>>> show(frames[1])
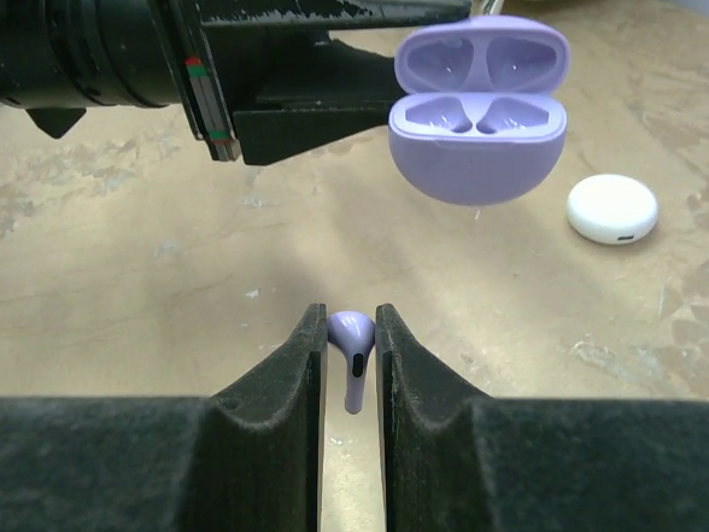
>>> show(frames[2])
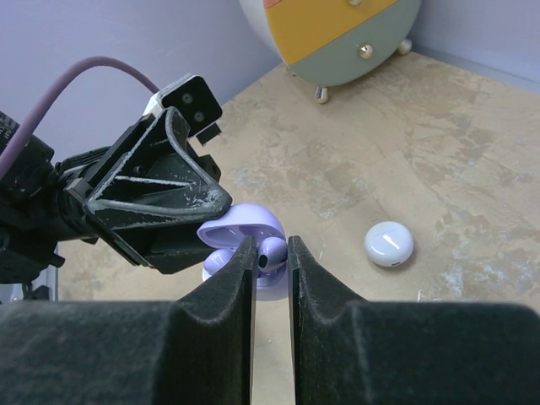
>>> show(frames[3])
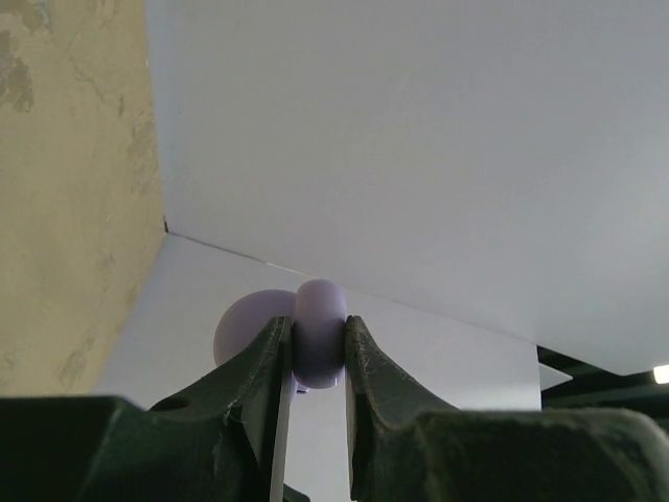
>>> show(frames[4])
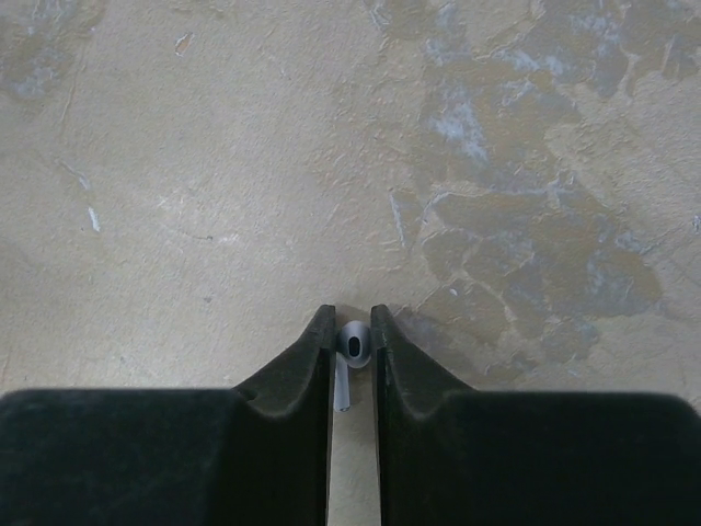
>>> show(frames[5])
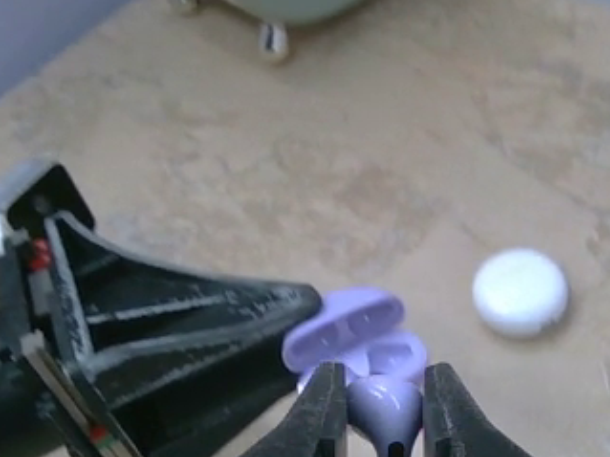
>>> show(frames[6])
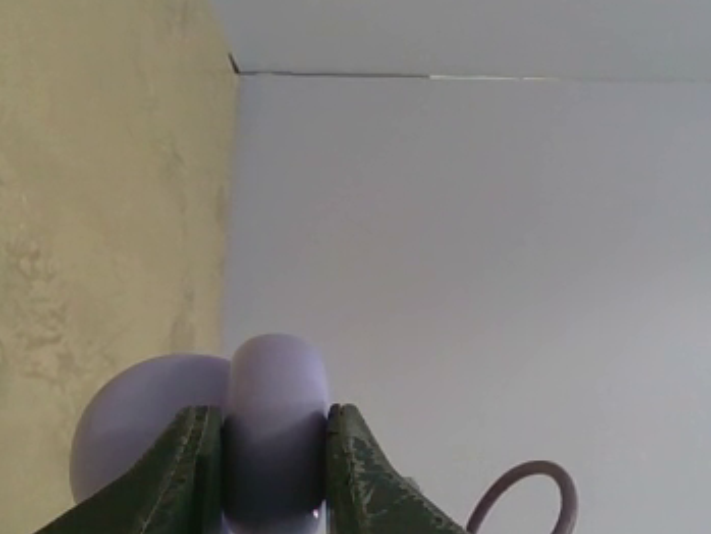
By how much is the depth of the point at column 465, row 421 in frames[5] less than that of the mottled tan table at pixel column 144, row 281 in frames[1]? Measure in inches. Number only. 8.1
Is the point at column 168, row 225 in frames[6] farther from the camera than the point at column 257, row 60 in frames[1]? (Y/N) Y
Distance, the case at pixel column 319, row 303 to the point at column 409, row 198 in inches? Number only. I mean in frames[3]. 20.3
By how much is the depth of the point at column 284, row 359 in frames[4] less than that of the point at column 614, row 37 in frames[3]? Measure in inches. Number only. 11.7
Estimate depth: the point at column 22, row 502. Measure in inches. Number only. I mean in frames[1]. 1.2
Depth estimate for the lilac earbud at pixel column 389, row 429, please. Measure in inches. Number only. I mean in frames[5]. 5.5
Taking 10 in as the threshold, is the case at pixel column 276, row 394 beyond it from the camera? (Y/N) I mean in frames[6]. N
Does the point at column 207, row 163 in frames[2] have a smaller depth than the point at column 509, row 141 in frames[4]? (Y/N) N
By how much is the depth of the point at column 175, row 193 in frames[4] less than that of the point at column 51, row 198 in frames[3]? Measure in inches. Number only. 7.5
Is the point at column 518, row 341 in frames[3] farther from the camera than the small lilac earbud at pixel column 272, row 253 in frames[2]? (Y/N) Y
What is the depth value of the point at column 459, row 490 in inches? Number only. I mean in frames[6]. 30.9
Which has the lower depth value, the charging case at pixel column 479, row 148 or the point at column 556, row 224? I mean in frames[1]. charging case at pixel column 479, row 148
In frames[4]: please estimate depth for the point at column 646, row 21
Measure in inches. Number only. 5.7
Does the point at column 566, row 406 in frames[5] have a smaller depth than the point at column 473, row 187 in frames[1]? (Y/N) N
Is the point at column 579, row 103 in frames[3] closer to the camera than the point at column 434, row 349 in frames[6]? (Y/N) Y
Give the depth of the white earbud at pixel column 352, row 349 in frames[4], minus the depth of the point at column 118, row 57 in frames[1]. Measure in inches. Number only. -1.0
